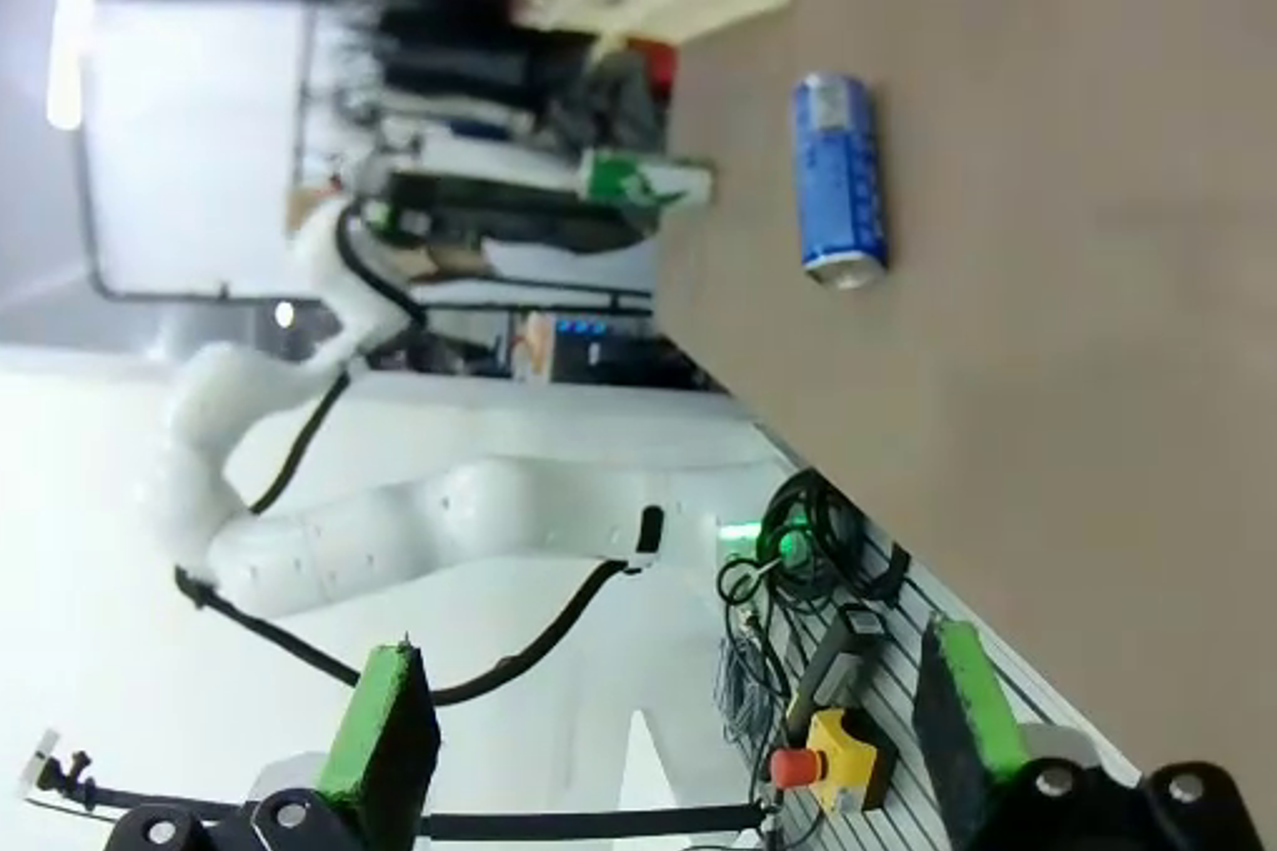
What's the overall length of the blue can? Report lengths in meters.

0.145

width check, the blue can vs 0.08 metres: is it wider
Return a boolean.

false

Estimate how far from the lens the blue can is. Report lengths in meters.

0.572

